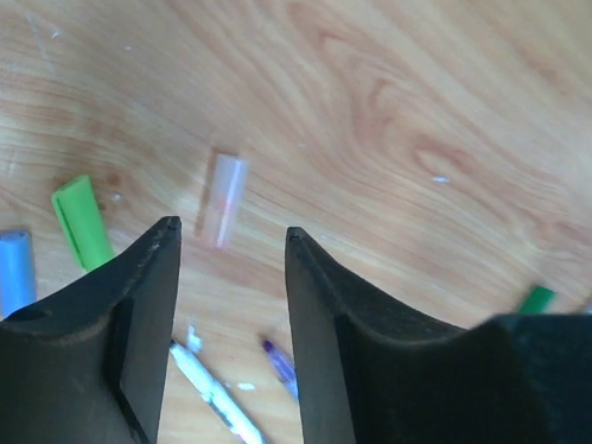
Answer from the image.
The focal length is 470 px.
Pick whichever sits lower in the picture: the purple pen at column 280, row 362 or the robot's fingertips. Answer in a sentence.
The purple pen at column 280, row 362 is lower in the picture.

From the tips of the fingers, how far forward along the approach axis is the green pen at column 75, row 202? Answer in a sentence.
The gripper's remaining advance to be level with the green pen at column 75, row 202 is 1.6 cm.

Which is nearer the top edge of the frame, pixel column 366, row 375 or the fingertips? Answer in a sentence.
The fingertips are closer to the top edge than pixel column 366, row 375.

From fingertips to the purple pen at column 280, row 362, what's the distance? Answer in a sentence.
The purple pen at column 280, row 362 sits 10.7 cm from the gripper's fingertips.

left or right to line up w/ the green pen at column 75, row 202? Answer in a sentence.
The lateral correction needed for the green pen at column 75, row 202 is to the left.

